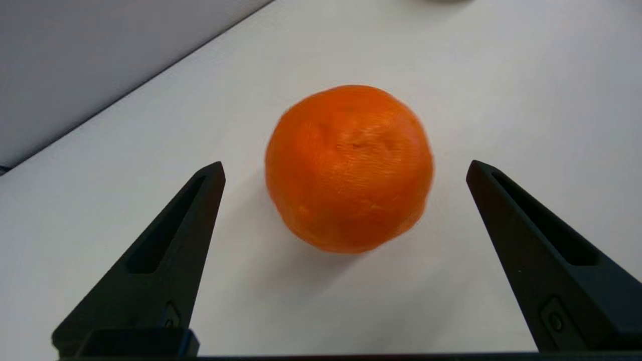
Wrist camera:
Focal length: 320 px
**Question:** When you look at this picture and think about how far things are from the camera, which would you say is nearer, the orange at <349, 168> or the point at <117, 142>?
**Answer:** the orange at <349, 168>

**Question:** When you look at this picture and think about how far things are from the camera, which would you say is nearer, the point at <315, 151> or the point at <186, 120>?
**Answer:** the point at <315, 151>

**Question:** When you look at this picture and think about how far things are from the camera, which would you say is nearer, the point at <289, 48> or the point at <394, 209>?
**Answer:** the point at <394, 209>

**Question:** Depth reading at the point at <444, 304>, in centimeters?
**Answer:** 18.1 centimeters

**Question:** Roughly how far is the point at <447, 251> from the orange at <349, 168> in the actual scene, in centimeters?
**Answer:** 10.2 centimeters

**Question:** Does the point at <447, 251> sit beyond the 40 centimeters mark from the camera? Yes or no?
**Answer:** no

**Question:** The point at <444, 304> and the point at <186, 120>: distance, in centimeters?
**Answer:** 18.7 centimeters

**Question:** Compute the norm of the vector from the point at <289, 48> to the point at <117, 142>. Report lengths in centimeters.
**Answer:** 12.2 centimeters

